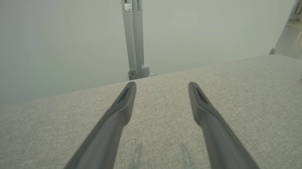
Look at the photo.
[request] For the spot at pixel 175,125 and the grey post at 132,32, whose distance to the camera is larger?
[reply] In this photo, of the spot at pixel 175,125 and the grey post at 132,32, the more distant one is the grey post at 132,32.
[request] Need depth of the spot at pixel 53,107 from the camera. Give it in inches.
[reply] Seen from the camera, the spot at pixel 53,107 lies at a depth of 8.1 inches.
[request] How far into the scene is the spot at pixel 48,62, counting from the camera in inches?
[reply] From where the picture was taken, the spot at pixel 48,62 is about 17.9 inches away.
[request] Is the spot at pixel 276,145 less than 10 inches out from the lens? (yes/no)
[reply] Yes
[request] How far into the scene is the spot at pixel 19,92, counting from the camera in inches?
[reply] From where the picture was taken, the spot at pixel 19,92 is about 18.7 inches away.
